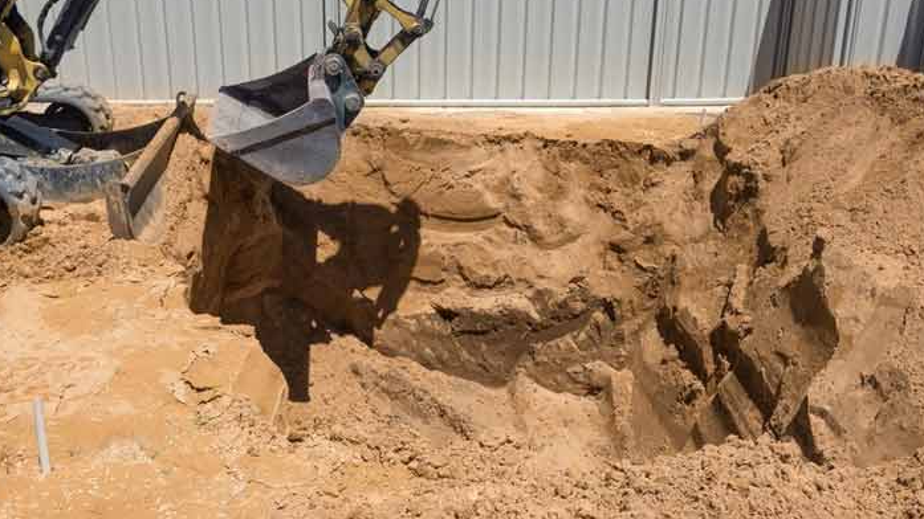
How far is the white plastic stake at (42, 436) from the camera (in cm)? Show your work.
Endpoints: (37, 398), (45, 475)
True size ≈ 31.9 cm
Apparent size = √((45 − 37)² + (475 − 398)²) = 77 px
Focal length ≈ 960 px
Depth = focal length × true size ÷ apparent size = 960 × 31.9 ÷ 77 = 397.7 cm
